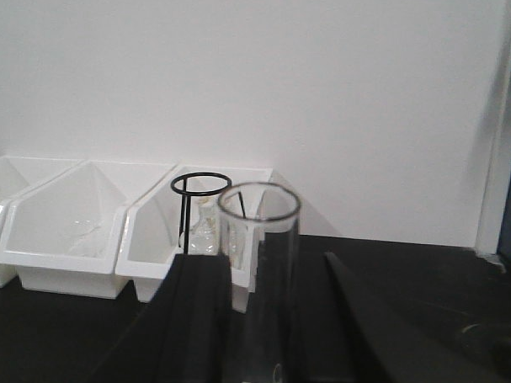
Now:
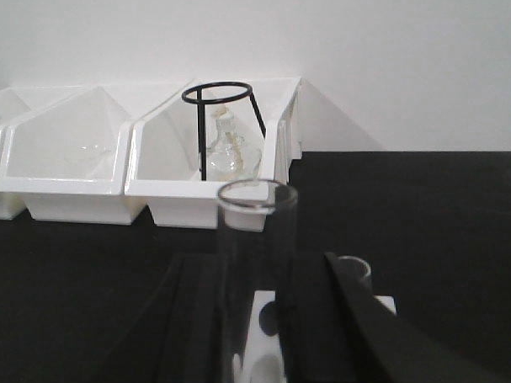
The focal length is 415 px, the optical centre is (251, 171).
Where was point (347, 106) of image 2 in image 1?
[311, 197]
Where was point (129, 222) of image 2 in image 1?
[114, 297]
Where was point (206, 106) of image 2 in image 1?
[192, 197]
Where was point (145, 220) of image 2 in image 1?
[129, 296]
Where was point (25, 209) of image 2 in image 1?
[16, 278]
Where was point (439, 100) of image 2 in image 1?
[388, 198]
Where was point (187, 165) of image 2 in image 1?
[169, 243]
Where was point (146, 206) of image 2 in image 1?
[129, 281]
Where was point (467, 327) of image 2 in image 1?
out of view
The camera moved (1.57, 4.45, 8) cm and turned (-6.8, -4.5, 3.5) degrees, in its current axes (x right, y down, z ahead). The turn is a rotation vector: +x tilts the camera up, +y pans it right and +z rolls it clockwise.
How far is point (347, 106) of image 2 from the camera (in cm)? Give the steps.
In image 1: (311, 197)
Lens distortion: small
With the camera's turn undone = (311, 197) rotated by (6.8, 4.5, -3.5) degrees = (345, 143)
Shift in y = 143 - 106 = 37 px
Pixels from centre = 143 - 171 = -28 px
Depth = (focal length * move down - pixels from centre * move ahead) / shift = (415 * 4.45 - (-28) * 8) / 37 = (1846.75 - (-224)) / 37 = 2070.75 / 37 = 56.0 cm
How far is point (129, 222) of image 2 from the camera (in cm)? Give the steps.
In image 1: (114, 297)
Lens distortion: small
With the camera's turn undone = (114, 297) rotated by (6.8, 4.5, -3.5) degrees = (159, 249)
Shift in x = 159 - 129 = 30 px
Pixels from centre = 159 - 251 = -92 px
Depth = (focal length * move right - pixels from centre * move ahead) / shift = (415 * 1.57 - (-92) * 8) / 30 = (651.55 - (-736)) / 30 = 1387.55 / 30 = 46.3 cm
